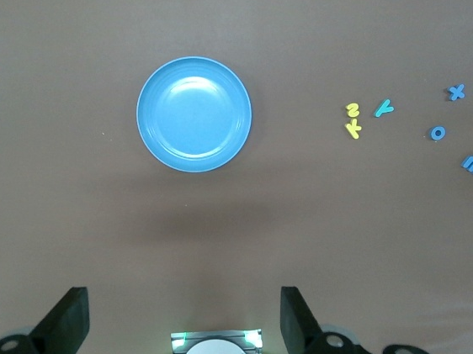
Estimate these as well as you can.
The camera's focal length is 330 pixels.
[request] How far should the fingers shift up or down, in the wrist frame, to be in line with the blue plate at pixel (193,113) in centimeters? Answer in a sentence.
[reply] Nudge it 12.7 centimeters up.
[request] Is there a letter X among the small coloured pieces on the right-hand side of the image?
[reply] Yes, there is a blue letter X on the right-hand side.
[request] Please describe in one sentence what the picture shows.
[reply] The picture shows a round blue plate and several small yellow, turquoise and blue letter-shaped pieces on a plain greyish-brown surface, with parts of a dark gripper visible along the bottom edge.
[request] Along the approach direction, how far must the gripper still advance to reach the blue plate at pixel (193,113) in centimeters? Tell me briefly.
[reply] 42.7 centimeters more.
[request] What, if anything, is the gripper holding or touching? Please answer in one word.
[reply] Nothing
